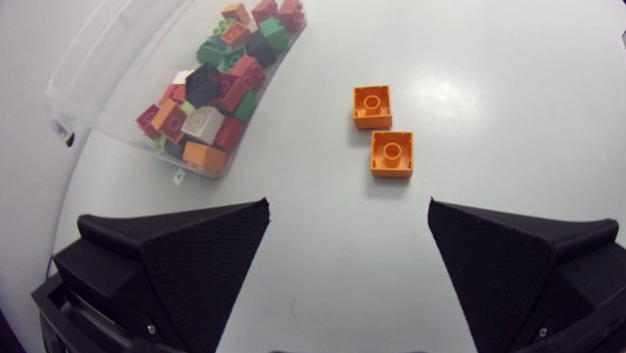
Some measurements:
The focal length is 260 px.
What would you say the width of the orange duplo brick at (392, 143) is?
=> 33 mm.
